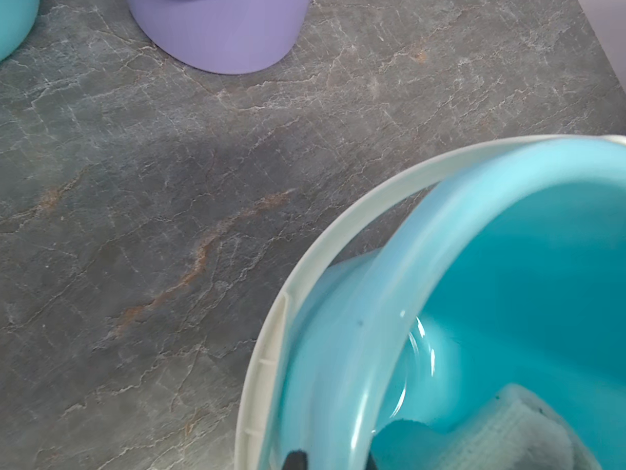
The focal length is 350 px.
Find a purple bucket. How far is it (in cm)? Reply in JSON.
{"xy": [223, 18], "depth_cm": 25.0}
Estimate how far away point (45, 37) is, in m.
0.279
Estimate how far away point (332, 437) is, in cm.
7.4
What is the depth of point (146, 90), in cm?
29.3
